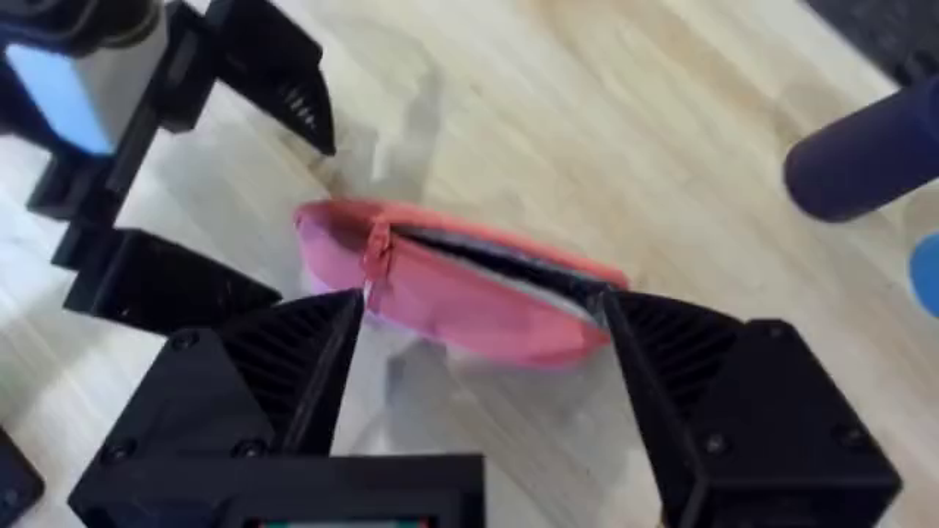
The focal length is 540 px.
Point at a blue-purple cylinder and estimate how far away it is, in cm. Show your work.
Position in the image: (866, 147)
Edge pixels: (853, 113), (894, 198)
Apparent size = sqrt((894 - 853)^2 + (198 - 113)^2) = 94 px
True size: about 6.5 cm
Depth = focal length * true size / apparent size = 540 * 6.5 / 94 = 37.3 cm
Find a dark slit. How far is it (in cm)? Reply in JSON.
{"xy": [499, 260], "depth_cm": 32.9}
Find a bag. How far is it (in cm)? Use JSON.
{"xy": [457, 295], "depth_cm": 33.5}
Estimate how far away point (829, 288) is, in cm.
42.0
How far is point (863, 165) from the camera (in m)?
0.36
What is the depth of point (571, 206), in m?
0.43
